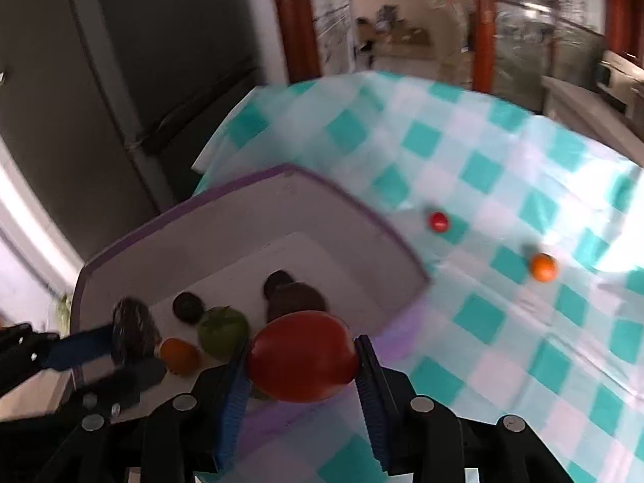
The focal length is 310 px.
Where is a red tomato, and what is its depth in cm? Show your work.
Pixel: (302, 354)
Opposite edges: (249, 371), (353, 344)
Apparent size = √((353 - 249)² + (371 - 344)²) = 107 px
Physical size ≈ 3.7 cm
Depth = focal length · physical size / apparent size = 310 · 3.7 / 107 = 10.7 cm
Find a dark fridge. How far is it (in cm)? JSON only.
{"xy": [150, 58], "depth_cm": 47.8}
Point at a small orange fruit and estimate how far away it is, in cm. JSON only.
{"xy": [543, 266], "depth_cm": 32.8}
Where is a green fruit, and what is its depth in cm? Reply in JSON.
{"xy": [223, 330], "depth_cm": 29.8}
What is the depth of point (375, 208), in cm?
45.8
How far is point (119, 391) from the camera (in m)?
0.113
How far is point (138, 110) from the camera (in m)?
0.488
